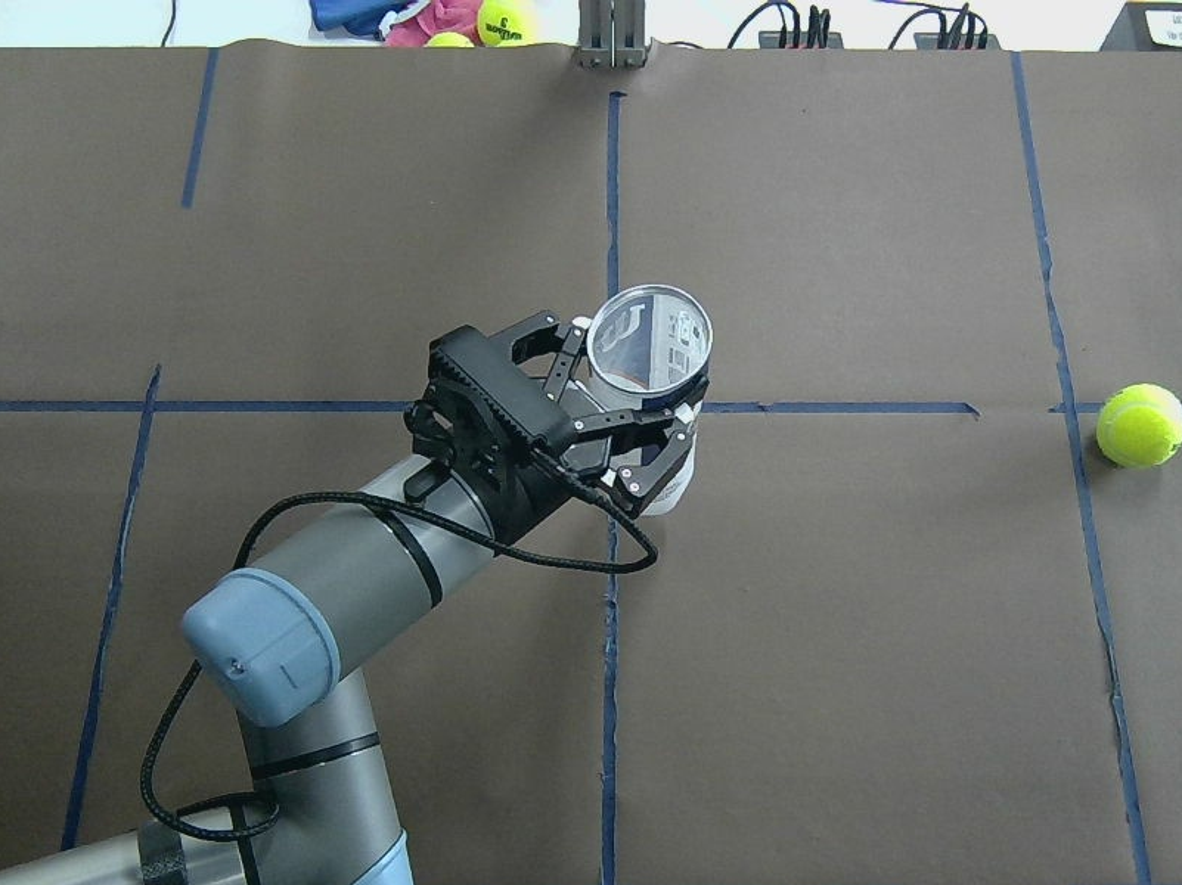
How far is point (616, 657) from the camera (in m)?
0.819
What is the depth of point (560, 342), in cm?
64.3
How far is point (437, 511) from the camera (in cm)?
53.9
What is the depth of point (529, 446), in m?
0.505
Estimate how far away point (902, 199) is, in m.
0.978
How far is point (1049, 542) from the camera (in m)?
0.857
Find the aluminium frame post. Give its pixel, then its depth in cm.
(611, 33), 99.1 cm
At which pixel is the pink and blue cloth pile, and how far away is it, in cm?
(390, 22), 115.8 cm
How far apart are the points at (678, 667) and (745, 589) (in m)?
0.085
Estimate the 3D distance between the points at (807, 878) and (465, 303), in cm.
56.8
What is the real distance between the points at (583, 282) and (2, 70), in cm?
63.0
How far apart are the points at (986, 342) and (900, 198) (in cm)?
16.7
